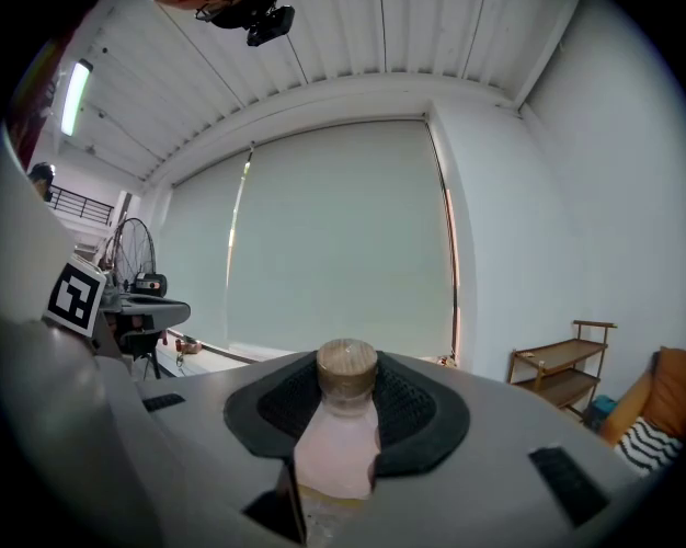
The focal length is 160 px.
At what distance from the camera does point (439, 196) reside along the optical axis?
101.7 cm

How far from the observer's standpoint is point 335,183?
1.170 meters

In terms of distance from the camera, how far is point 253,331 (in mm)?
1193

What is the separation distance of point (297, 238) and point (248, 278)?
1.744 ft

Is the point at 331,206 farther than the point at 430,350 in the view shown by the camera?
Yes

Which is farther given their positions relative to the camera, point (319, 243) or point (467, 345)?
point (319, 243)

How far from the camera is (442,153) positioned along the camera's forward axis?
98.1 cm

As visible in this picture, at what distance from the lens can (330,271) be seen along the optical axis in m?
1.113

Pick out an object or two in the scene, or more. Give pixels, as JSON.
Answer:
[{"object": "container", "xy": [338, 440]}]

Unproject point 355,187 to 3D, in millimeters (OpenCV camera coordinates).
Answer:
(91, -637, 1136)

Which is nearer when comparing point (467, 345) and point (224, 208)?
point (467, 345)

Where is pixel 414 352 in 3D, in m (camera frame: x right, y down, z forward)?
(0.460, 0.509, 0.962)

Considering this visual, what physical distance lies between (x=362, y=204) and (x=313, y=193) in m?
0.394

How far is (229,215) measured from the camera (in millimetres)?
1366

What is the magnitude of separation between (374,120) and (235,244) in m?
1.699

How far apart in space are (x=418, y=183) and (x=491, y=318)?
100.9 cm

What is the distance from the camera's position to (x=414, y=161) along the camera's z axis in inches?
42.12

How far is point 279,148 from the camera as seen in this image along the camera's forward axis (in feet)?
4.378
